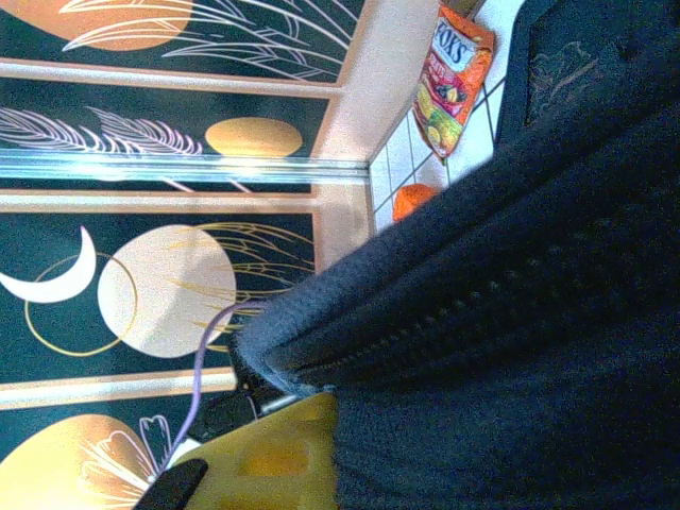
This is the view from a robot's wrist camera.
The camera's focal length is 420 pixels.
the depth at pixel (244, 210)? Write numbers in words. Eighty-seven centimetres
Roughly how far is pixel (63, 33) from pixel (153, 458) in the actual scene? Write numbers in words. Sixty-seven centimetres
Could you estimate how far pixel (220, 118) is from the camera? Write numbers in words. Seventy-one centimetres
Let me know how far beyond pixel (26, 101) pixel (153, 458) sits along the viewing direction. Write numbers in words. Twelve centimetres
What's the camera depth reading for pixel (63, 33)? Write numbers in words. Fifty centimetres
